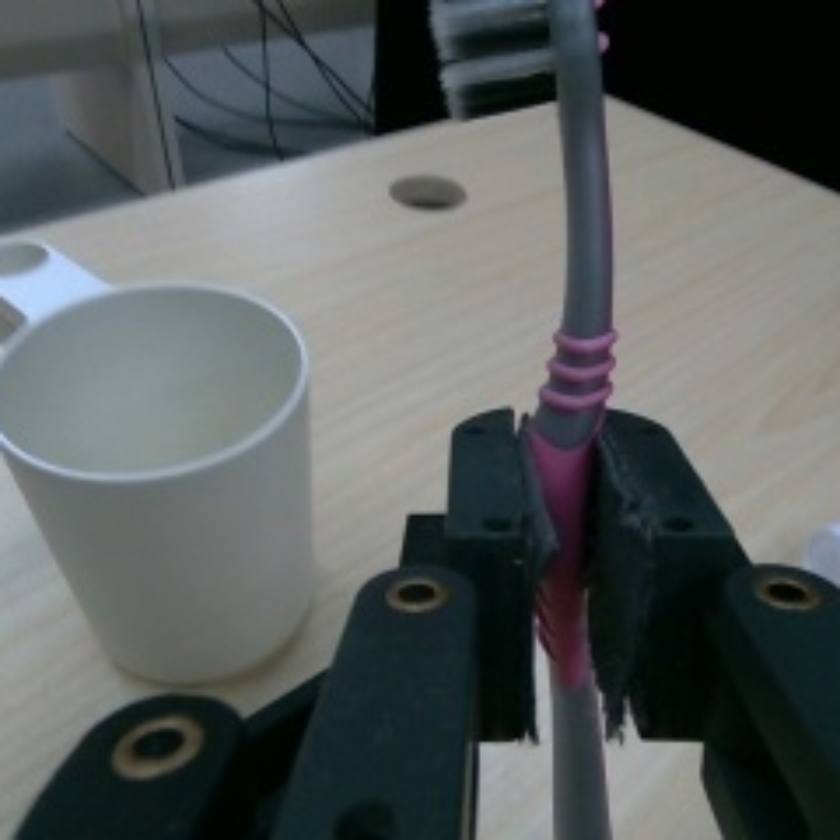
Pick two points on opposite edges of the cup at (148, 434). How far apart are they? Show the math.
True size ≈ 11.4 cm
Endpoints: (146, 288), (154, 680)
Size in the image = √((154 - 146)² + (680 - 288)²) = 392 px
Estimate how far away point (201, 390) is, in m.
0.231
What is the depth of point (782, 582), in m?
0.071
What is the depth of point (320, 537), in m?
0.276
